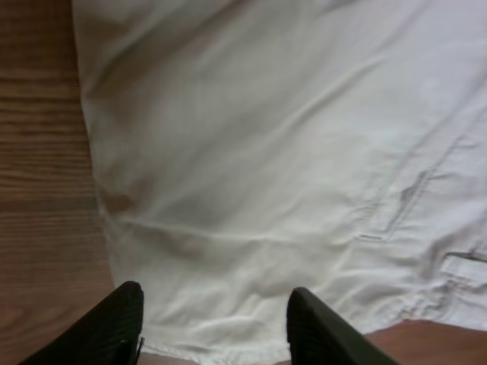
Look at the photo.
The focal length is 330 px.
Q: Work out how far left or right the fabric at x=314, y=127 is from the claw. In centimetres, please.
A: right: 4.4 cm
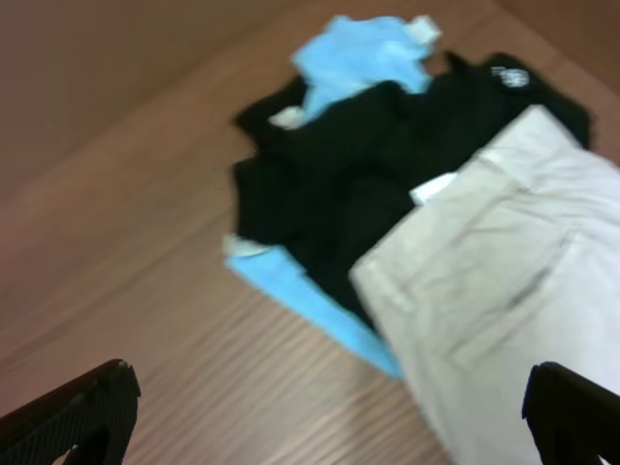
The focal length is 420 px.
Q: Work out how far left or right the fabric at x=364, y=53 is from the claw. In centimetres, please.
A: right: 3.3 cm
